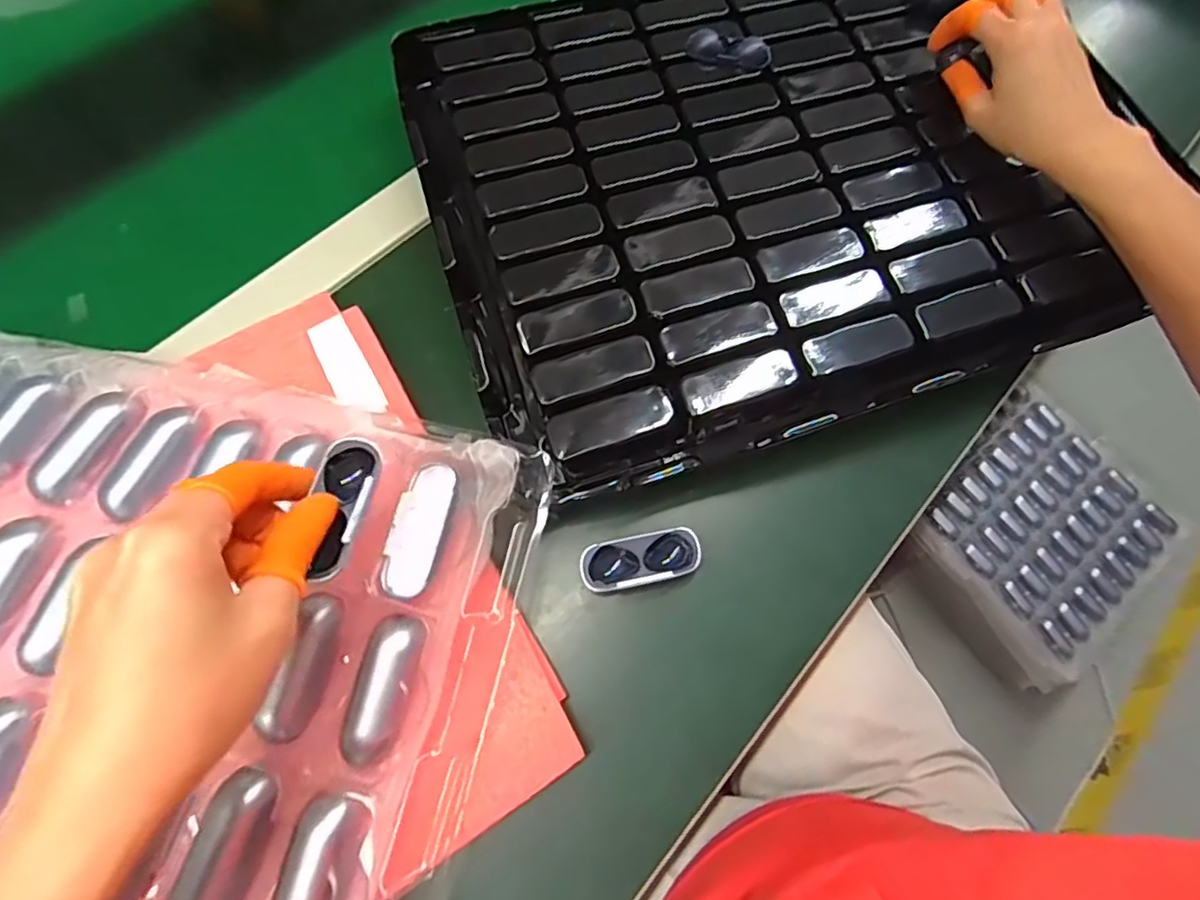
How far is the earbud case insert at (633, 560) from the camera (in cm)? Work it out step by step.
Edge pixels: (580, 573), (701, 548)
True size ≈ 6.4 cm
Size in pixels = √((701 − 580)² + (573 − 548)²) = 124 px
Focal length ≈ 640 px
Distance from the camera = focal length × true size / size in pixels = 640 × 6.4 / 124 = 33.0 cm
